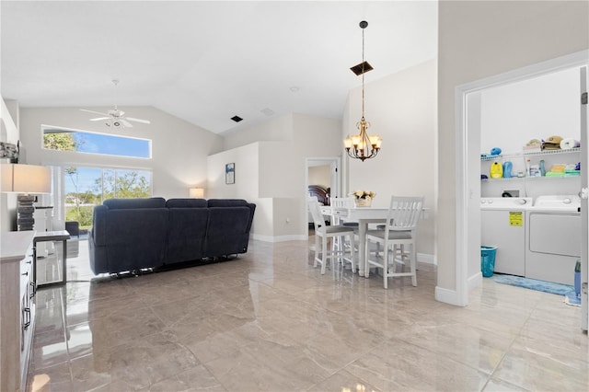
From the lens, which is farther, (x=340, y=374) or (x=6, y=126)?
(x=6, y=126)

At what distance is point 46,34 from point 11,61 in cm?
107

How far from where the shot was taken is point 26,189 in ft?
8.87

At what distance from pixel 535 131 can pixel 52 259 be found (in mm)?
7751

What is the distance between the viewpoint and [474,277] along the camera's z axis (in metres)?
3.21

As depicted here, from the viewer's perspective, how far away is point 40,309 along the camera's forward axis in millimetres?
2586

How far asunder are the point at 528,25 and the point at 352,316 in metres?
2.76

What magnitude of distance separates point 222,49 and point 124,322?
181 inches

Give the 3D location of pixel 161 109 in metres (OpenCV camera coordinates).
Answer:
(-3.97, -2.60, 8.37)

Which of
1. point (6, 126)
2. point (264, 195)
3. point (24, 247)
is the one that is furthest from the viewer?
point (264, 195)

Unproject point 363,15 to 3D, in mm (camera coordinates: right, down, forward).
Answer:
(926, -2444, 3789)

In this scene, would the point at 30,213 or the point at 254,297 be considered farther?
the point at 30,213

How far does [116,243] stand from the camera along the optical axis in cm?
339

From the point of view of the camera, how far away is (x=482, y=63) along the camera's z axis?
2498 mm

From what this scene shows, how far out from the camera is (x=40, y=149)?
22.0 ft

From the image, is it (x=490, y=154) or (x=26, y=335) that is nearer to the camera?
(x=26, y=335)

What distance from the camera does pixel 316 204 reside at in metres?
3.92

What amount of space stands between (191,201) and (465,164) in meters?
3.35

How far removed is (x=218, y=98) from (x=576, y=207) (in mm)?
6969

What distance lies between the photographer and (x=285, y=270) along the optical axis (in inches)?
154

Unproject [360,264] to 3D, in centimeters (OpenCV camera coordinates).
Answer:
(86, 90, 369)

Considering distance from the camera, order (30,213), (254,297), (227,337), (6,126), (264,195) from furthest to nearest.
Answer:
(264,195) → (6,126) → (30,213) → (254,297) → (227,337)

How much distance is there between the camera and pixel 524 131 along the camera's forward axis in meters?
3.88
